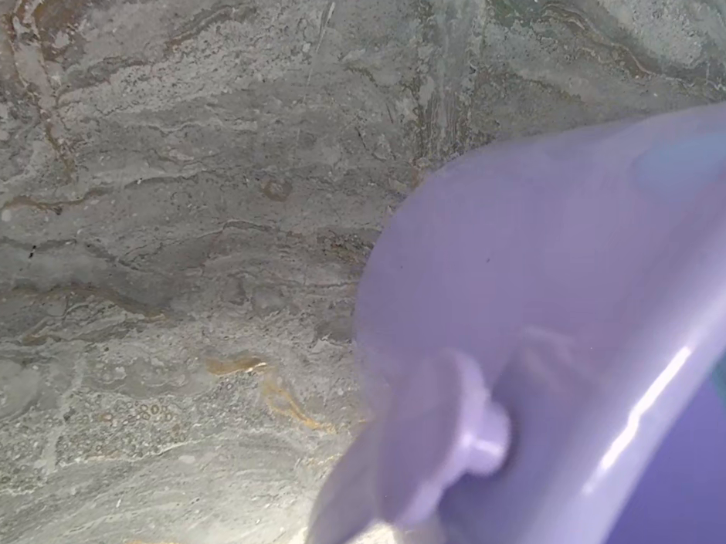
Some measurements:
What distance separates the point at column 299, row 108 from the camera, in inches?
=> Approx. 11.5 inches.
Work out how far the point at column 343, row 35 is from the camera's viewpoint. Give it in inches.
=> Approx. 11.8 inches.
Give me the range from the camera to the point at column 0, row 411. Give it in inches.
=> Approx. 10.4 inches.
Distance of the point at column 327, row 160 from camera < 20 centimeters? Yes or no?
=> No.
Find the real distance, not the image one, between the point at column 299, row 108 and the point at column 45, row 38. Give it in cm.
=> Approx. 11.3 centimeters.
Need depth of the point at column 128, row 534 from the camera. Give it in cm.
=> Approx. 26.0 centimeters.
